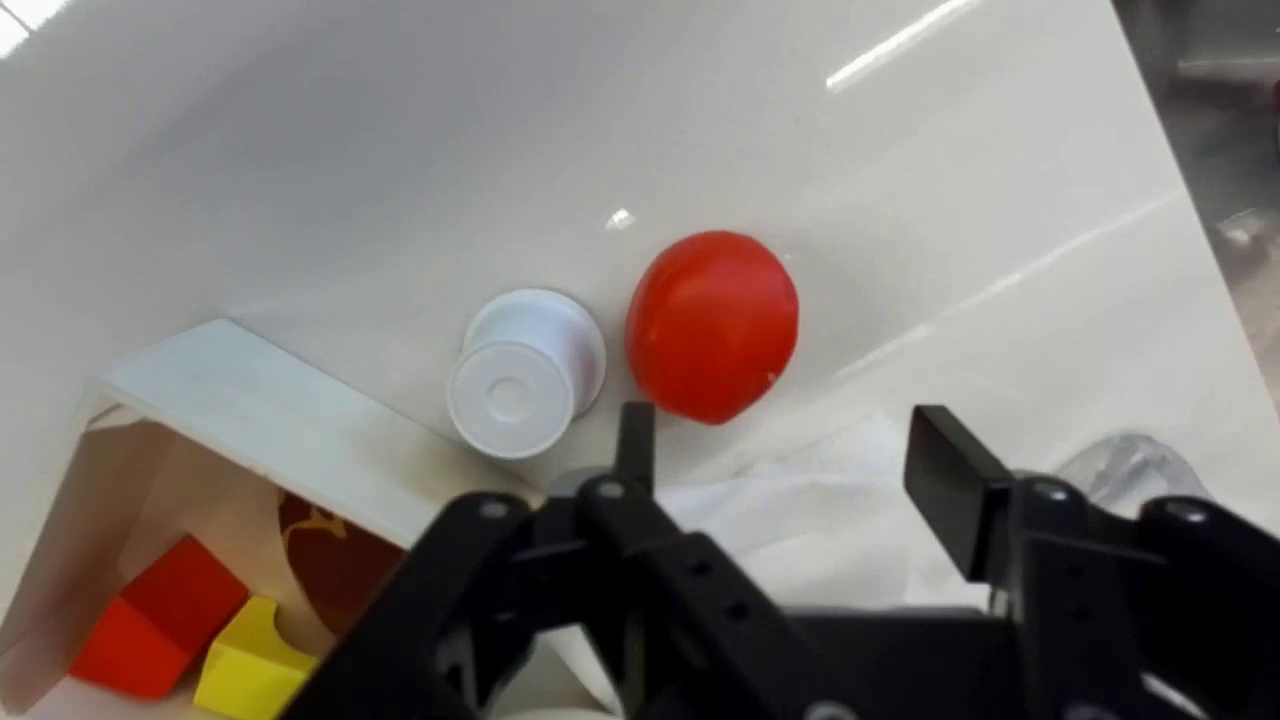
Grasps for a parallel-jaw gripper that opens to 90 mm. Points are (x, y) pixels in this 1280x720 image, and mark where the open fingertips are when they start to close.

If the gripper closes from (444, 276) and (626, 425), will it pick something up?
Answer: Yes

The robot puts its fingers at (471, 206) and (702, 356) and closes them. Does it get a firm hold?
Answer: No

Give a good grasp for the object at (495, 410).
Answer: [[444, 314], [619, 402]]

